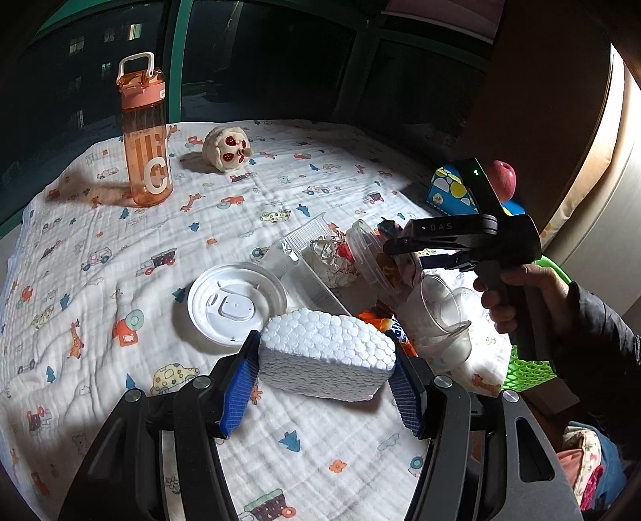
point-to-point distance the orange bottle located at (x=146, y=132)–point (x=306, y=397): 37.5 centimetres
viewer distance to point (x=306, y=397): 19.0 centimetres
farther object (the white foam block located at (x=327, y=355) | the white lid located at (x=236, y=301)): the white lid
